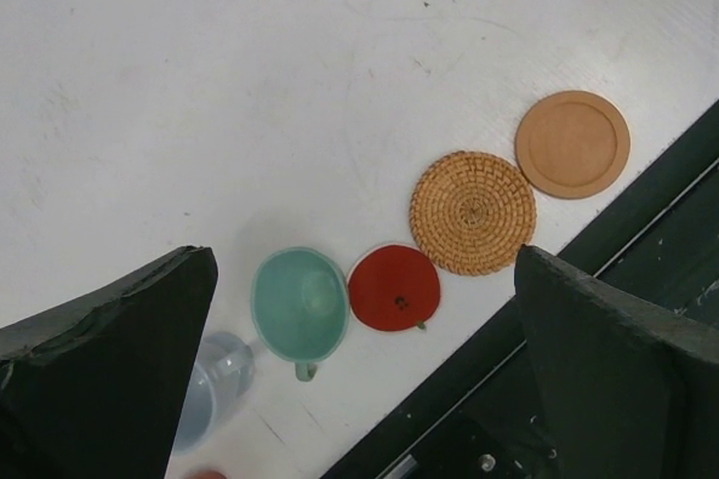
**Question:** Rotate the picture 90 degrees anticlockwise: which edge, top or bottom, is the woven coaster at (473, 212) now closer to?
**Answer:** Top

**Question:** Sideways bump of the mint green cup with the gripper: trailing edge is right or left, camera view?
**Answer:** Right

**Question:** If someone wants to set a spoon beside the mint green cup on the same side as the gripper, which side, left or right, in the camera's view should they use?
**Answer:** Right

